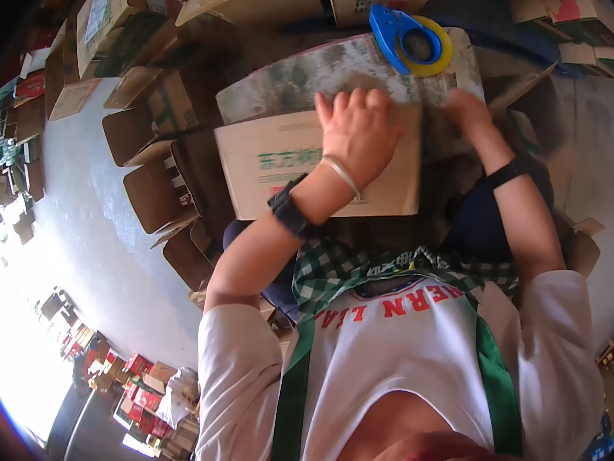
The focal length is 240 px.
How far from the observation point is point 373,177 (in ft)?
0.813

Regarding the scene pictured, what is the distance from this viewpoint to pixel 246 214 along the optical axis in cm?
40.0

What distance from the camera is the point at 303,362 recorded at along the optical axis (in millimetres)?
188

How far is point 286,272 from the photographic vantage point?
421 mm

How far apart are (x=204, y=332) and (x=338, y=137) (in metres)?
0.271

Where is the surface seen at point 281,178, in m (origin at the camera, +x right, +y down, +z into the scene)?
(-0.040, -0.079, 0.356)

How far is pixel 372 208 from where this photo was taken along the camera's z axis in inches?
13.71

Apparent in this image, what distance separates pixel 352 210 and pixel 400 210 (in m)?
0.077

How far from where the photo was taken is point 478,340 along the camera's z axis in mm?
145

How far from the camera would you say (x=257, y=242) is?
257 mm

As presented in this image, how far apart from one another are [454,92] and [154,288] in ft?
5.983

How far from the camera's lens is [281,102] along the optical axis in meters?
0.455

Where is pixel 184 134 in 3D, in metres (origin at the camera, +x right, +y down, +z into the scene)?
(-0.302, -0.229, 0.486)

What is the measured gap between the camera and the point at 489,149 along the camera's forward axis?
0.773 feet

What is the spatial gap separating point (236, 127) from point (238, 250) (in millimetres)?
180

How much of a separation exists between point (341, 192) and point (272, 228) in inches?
3.25

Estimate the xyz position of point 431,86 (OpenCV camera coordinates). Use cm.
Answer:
(25.2, -30.0, 37.2)

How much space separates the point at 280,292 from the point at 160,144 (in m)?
0.385
